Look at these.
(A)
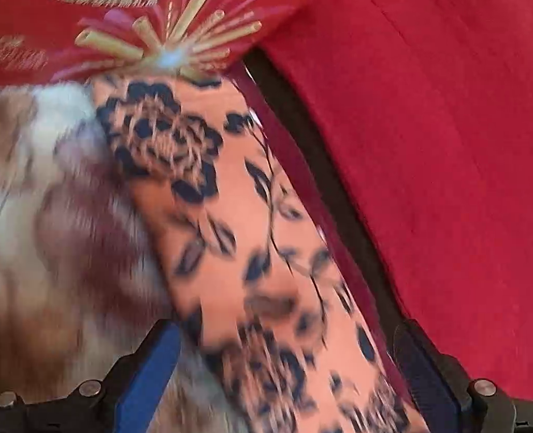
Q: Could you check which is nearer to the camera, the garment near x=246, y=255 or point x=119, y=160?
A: point x=119, y=160
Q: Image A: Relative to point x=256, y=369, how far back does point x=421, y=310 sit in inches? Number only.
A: 6.4
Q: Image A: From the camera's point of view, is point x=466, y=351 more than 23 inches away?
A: No.
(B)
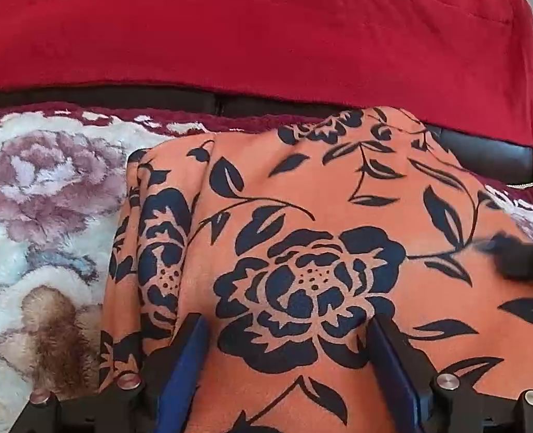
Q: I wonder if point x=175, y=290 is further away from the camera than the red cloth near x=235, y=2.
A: No.
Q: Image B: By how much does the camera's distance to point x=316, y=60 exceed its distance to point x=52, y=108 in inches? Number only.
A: 4.3
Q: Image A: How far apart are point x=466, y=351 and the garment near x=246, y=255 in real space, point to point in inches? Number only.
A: 12.2
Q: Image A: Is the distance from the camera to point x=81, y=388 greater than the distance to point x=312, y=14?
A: No.
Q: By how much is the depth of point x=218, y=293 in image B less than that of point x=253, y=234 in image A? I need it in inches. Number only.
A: 1.3
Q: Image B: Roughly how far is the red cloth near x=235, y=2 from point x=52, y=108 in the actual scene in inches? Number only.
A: 10.9
